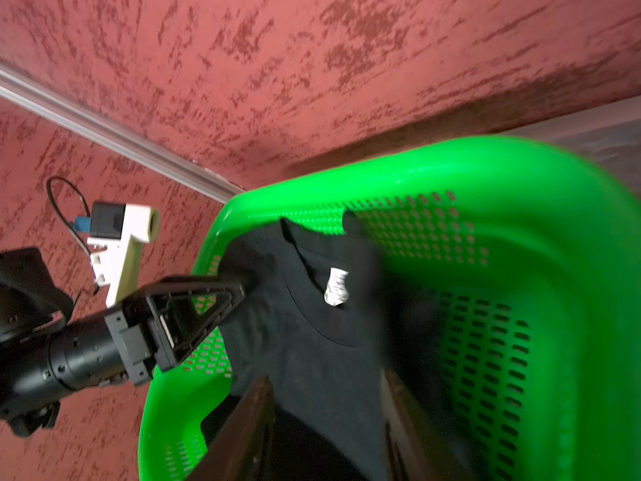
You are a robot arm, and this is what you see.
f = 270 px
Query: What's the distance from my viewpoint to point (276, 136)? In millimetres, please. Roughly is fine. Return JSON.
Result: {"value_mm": 347}
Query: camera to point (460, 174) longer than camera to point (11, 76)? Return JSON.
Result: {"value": false}
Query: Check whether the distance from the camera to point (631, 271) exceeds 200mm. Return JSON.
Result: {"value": false}
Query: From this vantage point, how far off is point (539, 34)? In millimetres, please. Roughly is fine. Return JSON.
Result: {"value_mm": 156}
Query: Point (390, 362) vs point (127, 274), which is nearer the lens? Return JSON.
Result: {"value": "point (390, 362)"}
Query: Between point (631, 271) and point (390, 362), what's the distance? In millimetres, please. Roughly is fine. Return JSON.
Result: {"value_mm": 140}
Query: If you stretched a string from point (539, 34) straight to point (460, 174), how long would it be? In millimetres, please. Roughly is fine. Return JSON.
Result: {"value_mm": 118}
